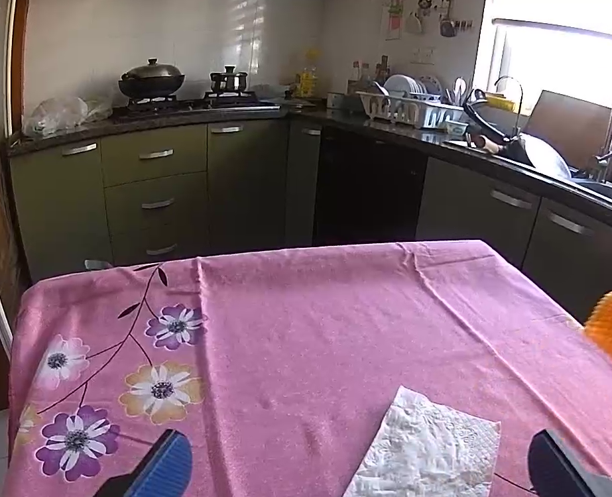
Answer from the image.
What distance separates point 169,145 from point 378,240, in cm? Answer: 95.7 centimeters
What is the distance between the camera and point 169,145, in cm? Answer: 163.6 centimeters
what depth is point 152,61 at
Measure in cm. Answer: 170.2 centimeters
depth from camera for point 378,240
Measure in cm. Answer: 146.5 centimeters
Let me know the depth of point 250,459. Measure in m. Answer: 0.245 meters
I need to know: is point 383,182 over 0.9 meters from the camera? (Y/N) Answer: Y
